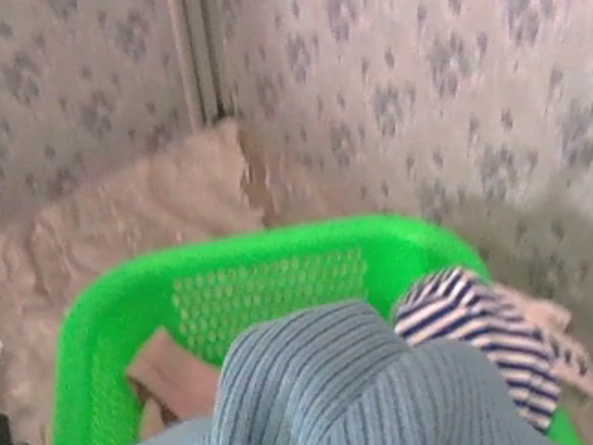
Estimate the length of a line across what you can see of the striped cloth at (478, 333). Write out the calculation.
Actual size ≈ 10.2 cm
Opposite edges: (413, 288), (559, 389)
Size in the image = √((559 - 413)² + (389 - 288)²) = 178 px
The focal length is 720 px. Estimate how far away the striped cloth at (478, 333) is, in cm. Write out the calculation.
Depth = focal length × actual size / size in the image = 720 × 10.2 / 178 = 41.3 cm
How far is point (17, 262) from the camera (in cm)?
61.3
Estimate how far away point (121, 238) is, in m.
0.631
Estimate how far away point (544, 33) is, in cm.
43.9
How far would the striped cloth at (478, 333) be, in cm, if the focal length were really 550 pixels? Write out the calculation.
Depth = focal length × actual size / size in the image = 550 × 10.2 / 178 = 31.5 cm
